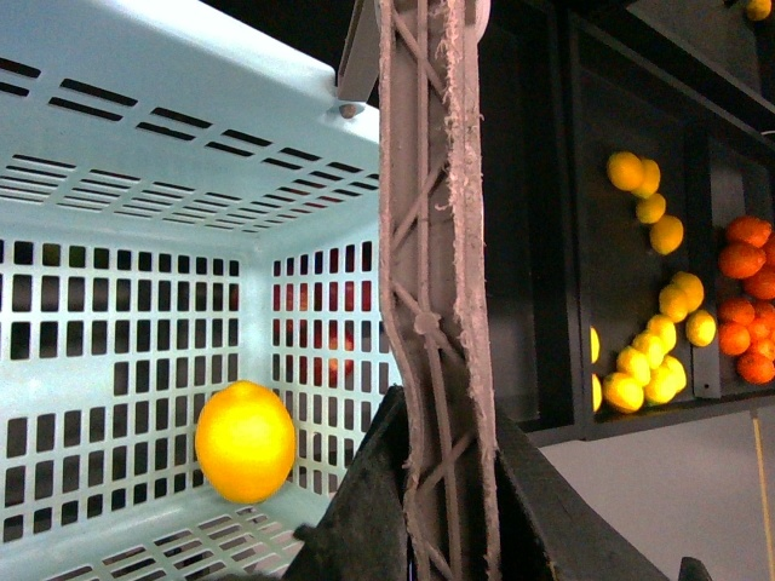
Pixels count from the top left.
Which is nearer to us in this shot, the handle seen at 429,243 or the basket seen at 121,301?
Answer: The handle.
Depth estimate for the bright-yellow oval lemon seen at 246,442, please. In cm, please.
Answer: About 31.1 cm.
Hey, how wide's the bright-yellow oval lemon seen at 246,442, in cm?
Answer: About 6.7 cm.
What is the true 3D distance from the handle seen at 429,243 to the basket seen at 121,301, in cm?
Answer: About 29.8 cm.
